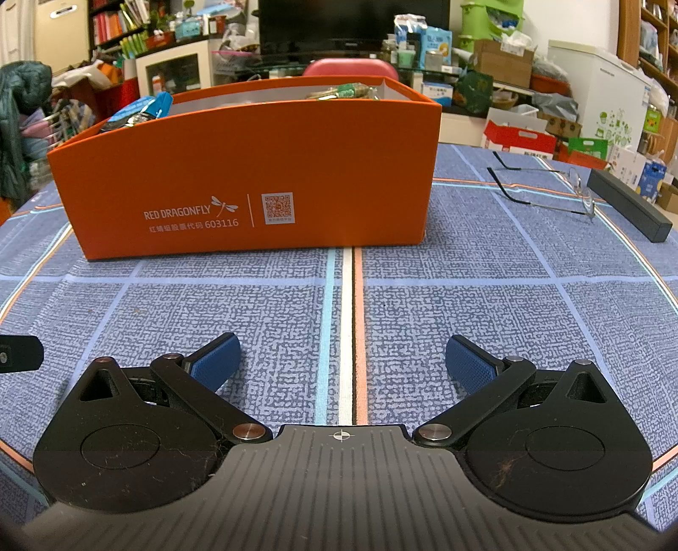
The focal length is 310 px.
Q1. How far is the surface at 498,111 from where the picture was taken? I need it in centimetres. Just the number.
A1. 119.8

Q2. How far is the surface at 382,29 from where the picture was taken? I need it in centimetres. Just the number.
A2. 130.3

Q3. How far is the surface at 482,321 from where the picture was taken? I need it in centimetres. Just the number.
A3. 17.2

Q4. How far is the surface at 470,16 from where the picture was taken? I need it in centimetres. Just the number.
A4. 125.9

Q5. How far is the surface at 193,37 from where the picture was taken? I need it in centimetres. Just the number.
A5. 116.1

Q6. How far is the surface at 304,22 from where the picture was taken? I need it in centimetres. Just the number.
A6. 129.7

